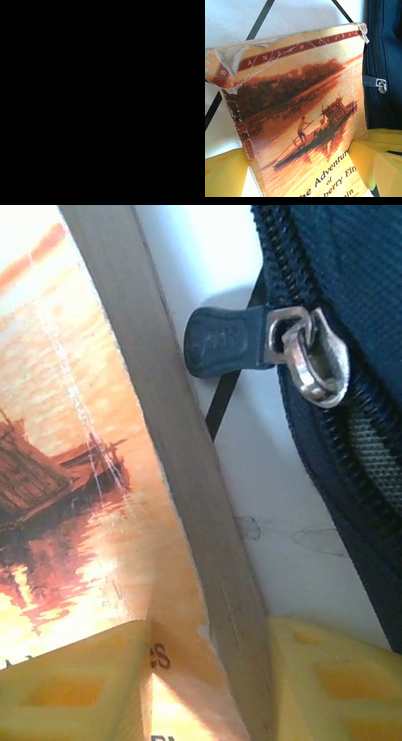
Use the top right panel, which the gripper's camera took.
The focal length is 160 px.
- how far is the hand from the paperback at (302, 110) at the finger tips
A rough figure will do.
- Approximately 0.03 m
